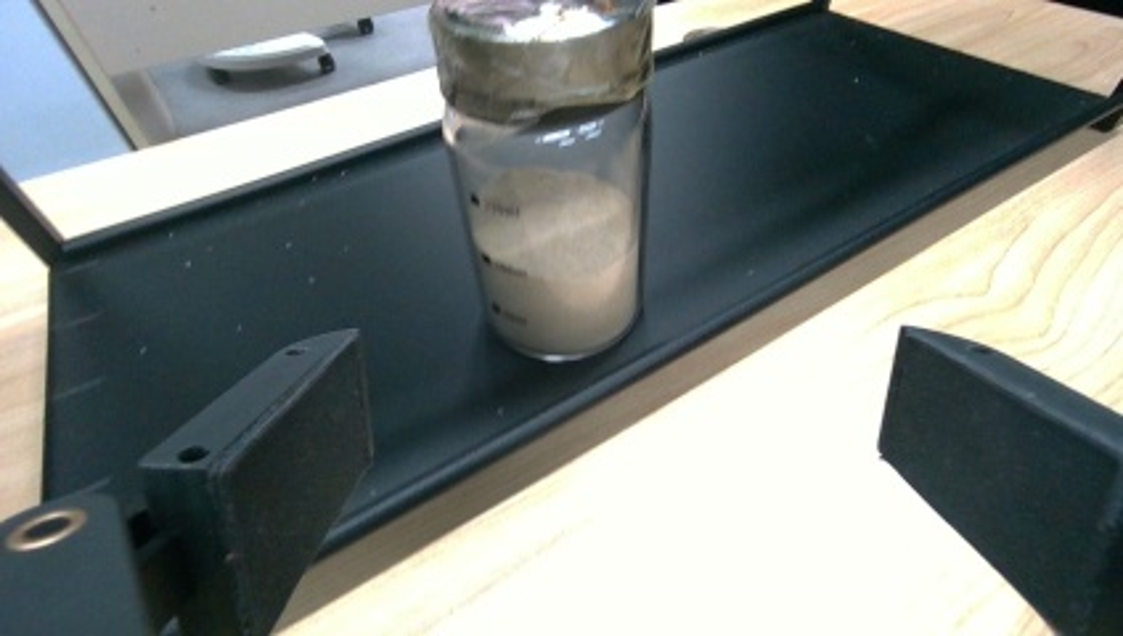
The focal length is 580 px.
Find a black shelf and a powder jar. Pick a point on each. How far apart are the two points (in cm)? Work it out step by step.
Black shelf: at (268, 295), depth ≈ 22.7 cm
Powder jar: at (557, 200), depth ≈ 15.0 cm
Difference in the image plane ≈ 11.7 cm
Depth difference = 22.7 - 15.0 = 7.7 cm
Straight-line distance = √(difference in the image plane² + depth difference²) = √(11.7² + 7.7²) = 14.0 cm
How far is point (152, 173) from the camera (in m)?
0.32
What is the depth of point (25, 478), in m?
0.19
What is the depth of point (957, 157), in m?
0.27
